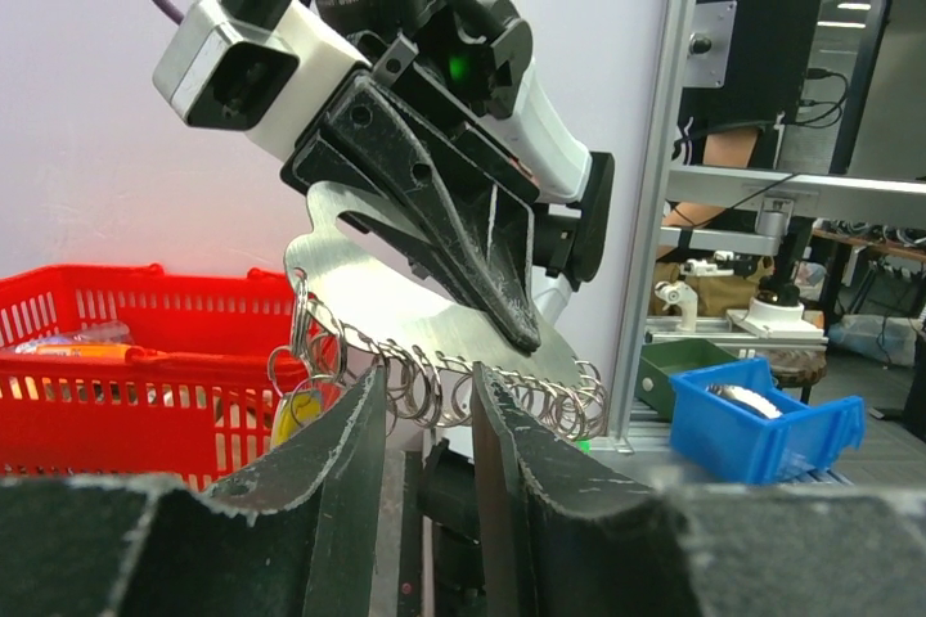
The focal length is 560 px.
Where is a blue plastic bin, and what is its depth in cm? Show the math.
Pixel: (758, 450)
Opposite edges: (673, 421), (864, 421)
Span in the image = 864 - 673 = 191 px
Real span ~ 26.1 cm
Distance from the camera = focal length * real span / span in the image = 560 * 26.1 / 191 = 76.5 cm
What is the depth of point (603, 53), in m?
0.712
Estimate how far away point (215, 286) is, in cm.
77.4
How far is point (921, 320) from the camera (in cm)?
352.4
